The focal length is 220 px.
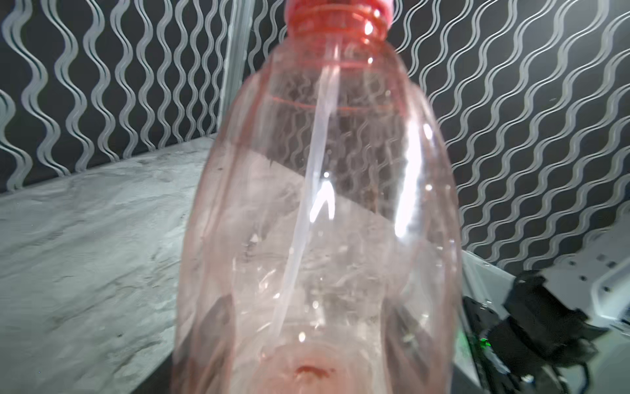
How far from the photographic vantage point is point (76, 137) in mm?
353

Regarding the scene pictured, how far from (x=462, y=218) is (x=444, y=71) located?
0.355 m

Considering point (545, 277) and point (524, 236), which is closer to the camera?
point (545, 277)

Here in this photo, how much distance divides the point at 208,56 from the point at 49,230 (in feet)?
1.447

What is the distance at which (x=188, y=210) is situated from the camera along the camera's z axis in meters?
0.386

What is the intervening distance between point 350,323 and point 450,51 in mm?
578

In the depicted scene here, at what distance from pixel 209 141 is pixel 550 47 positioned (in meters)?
0.777

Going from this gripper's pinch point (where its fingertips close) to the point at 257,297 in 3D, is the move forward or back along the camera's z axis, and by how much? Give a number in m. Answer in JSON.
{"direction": "forward", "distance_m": 0.019}

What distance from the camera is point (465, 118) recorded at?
50.8 centimetres

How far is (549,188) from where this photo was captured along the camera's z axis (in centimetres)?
51.7

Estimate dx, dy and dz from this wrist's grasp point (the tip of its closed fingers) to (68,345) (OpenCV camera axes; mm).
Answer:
(-228, 91, 112)

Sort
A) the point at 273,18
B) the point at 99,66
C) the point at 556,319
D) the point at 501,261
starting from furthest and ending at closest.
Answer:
1. the point at 501,261
2. the point at 273,18
3. the point at 99,66
4. the point at 556,319

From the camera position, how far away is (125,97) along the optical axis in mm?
396

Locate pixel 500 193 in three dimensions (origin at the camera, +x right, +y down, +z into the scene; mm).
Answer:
(474, 19, 548)

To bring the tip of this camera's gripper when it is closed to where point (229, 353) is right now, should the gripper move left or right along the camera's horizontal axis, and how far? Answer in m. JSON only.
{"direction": "left", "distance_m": 0.033}

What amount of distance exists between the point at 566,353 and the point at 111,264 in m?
0.597

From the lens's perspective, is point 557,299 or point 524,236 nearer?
point 557,299

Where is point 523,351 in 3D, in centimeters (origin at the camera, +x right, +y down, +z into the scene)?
(31.3, 22.7, 32.3)

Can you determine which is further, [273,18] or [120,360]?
[273,18]

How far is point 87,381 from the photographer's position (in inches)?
7.65

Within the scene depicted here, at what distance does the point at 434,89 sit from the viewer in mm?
504

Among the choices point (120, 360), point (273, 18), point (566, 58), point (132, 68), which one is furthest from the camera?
point (273, 18)

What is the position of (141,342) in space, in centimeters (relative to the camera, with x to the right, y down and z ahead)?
(-17.5, 15.1, 22.8)

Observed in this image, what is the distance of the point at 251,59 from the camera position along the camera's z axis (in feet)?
2.034

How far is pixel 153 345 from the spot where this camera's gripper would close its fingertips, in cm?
23.5

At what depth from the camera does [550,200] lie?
0.525 metres

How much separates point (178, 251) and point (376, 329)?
0.306 meters
